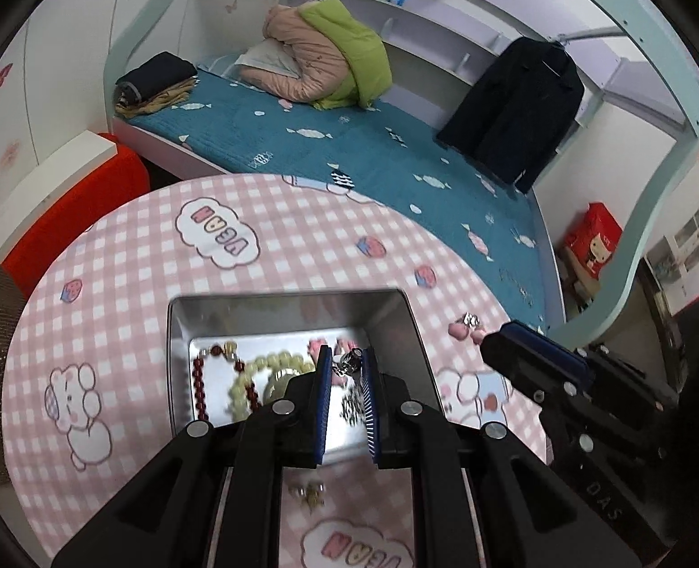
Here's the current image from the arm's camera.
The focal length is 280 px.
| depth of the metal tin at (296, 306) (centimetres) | 17.0 |
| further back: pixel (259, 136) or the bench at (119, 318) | pixel (259, 136) |
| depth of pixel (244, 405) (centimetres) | 16.4 |
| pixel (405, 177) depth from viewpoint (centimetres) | 93.8 |
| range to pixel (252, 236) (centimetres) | 24.2 |
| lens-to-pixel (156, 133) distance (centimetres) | 68.0 |
